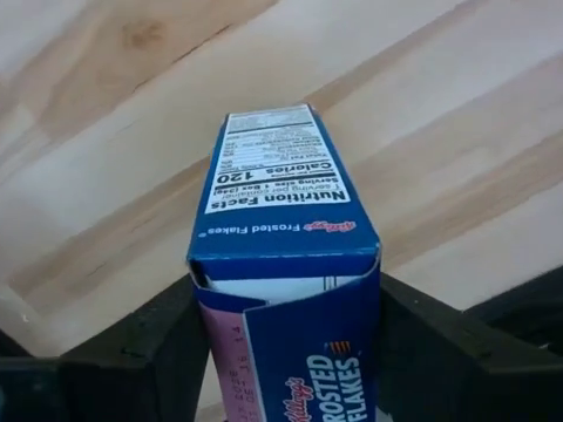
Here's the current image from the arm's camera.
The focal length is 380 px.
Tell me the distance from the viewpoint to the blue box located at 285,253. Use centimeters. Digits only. 8
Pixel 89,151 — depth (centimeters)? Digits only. 19
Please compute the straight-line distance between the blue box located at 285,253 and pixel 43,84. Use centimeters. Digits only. 16
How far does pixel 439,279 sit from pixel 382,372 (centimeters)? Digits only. 19
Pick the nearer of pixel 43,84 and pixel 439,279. pixel 43,84
